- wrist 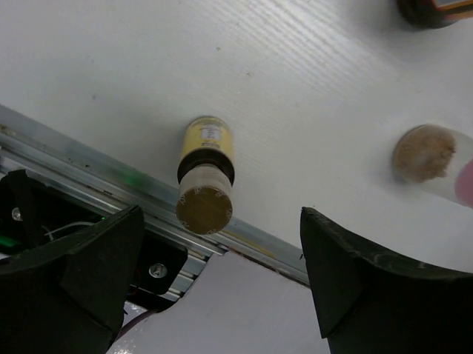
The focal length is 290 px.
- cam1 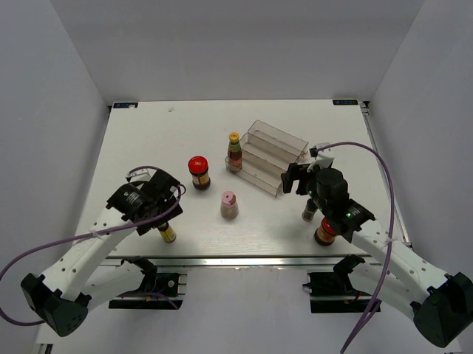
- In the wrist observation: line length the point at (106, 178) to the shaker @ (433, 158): 31 cm.
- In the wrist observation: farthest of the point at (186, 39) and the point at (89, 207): The point at (89, 207).
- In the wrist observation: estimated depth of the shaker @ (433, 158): 26 cm.
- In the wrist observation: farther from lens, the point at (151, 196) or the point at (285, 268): The point at (285, 268).
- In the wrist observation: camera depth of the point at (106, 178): 29 cm.
